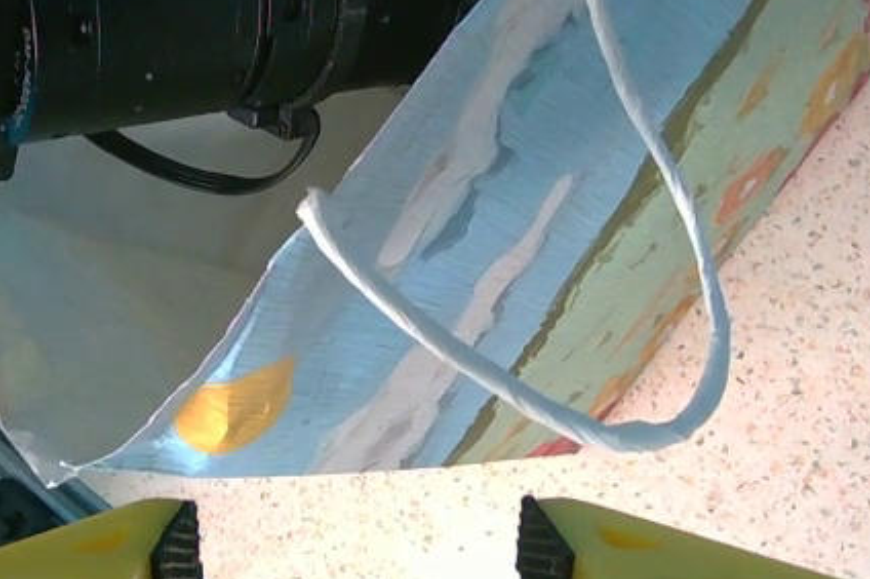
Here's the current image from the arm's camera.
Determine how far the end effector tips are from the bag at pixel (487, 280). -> approx 10.8 centimeters
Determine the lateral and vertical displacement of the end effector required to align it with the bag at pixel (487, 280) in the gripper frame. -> 3.2 centimeters right; 2.2 centimeters down
